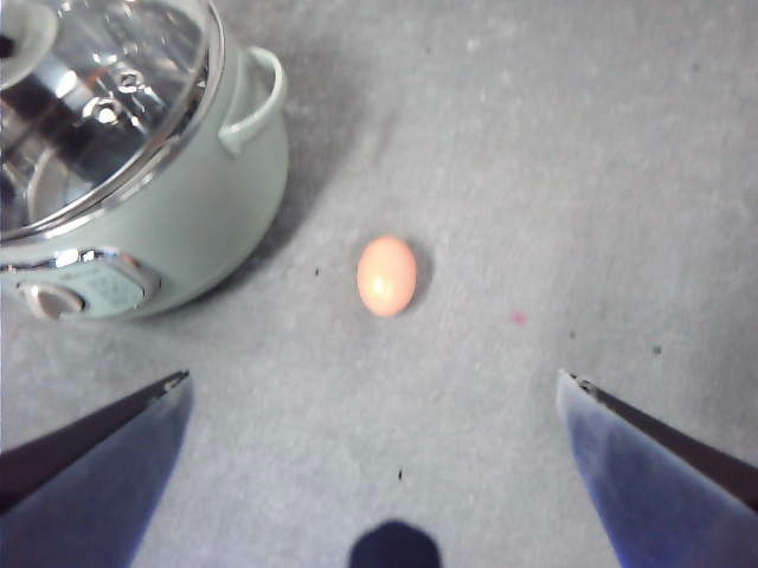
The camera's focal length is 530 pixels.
1. How far are you from the egg at (386,275)? Measure from the fingertips. Measure in meters.
0.236 metres
